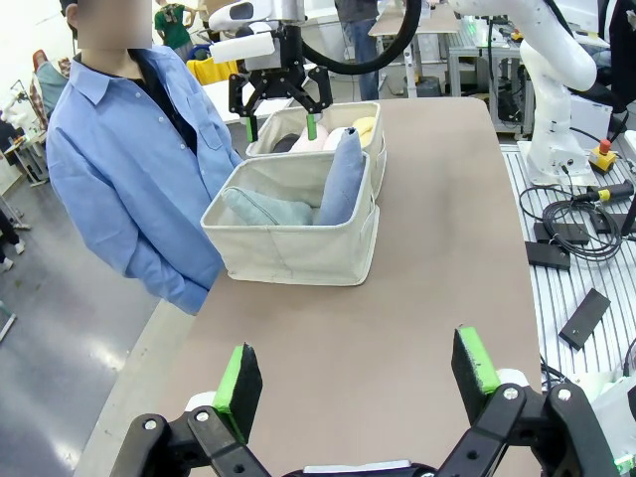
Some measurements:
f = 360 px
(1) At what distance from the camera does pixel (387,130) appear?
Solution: Its depth is about 98.3 centimetres.
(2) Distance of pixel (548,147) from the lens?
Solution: Looks like 86.1 centimetres.
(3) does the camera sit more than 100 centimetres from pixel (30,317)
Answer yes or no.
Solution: yes
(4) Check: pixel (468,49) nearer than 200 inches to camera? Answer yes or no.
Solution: yes
